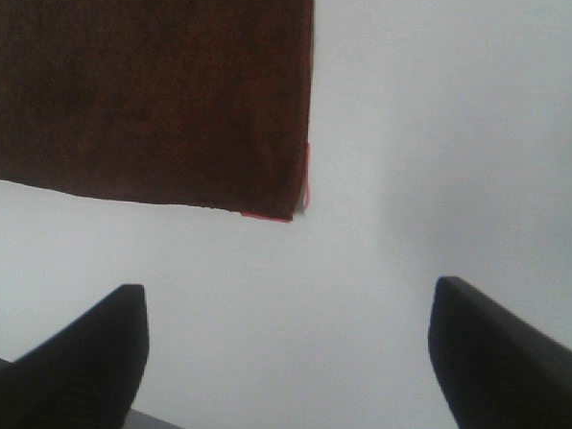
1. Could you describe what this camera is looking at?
A dark brown cloth with some red at one corner lies on a plain, pale grey surface. Two dark, blurry shapes, probably the gripper's fingers, poke in from the bottom of the view. The rest of the surface is mostly bare.
2. how far away is the towel seen at column 142, row 83 from the camera in this shot
Roughly is fine.
Roughly 27 cm.
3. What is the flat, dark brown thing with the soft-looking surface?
It looks like a piece of cloth, perhaps a towel.
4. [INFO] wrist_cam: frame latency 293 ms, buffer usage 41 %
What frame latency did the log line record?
293 ms
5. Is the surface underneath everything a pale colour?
Yes, it is a pale grey.
